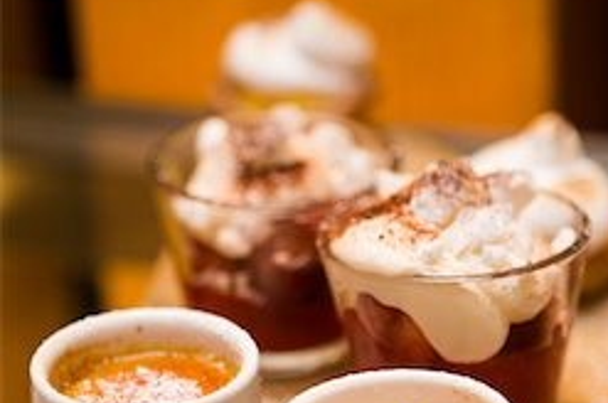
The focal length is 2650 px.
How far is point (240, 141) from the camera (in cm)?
83.1
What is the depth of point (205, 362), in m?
0.739
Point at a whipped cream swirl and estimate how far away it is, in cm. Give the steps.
Pixel: (456, 254)
Endpoints: (328, 264), (577, 242)
Span in the image = √((577 − 328)² + (264 − 242)²) = 250 px
True span ≈ 7.0 cm
Depth = focal length × true span / span in the image = 2650 × 7.0 / 250 = 74.2 cm
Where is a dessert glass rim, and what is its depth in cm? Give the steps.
Pixel: (478, 273)
Endpoints: (328, 259), (589, 239)
Span in the image = √((589 − 328)² + (259 − 239)²) = 262 px
True span ≈ 7.4 cm
Depth = focal length × true span / span in the image = 2650 × 7.4 / 262 = 74.8 cm
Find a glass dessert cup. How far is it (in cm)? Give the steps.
Pixel: (461, 303)
Endpoints: (338, 308), (569, 330)
Span in the image = √((569 − 338)² + (330 − 308)²) = 232 px
True span ≈ 6.6 cm
Depth = focal length × true span / span in the image = 2650 × 6.6 / 232 = 75.4 cm
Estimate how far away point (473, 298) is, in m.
0.729
